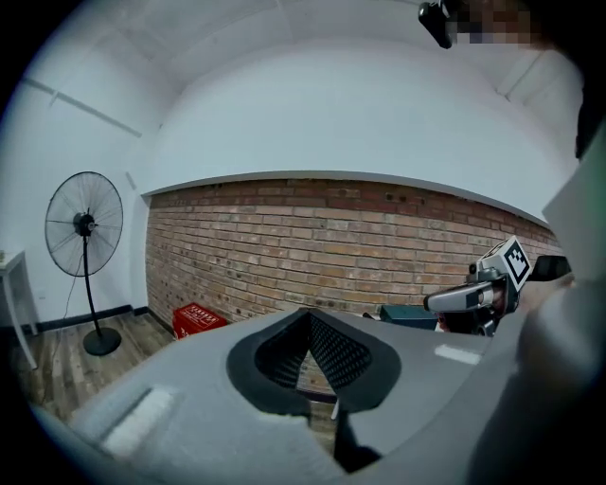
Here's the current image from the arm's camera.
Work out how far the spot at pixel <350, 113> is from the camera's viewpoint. That's 583 mm.
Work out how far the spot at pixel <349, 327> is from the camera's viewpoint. That's 67 mm.
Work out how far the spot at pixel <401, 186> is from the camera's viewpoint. That's 653 mm.
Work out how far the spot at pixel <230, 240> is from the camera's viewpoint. That's 863 mm.
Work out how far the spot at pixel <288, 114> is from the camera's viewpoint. That's 661 mm.
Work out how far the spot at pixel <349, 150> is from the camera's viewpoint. That's 581 mm.
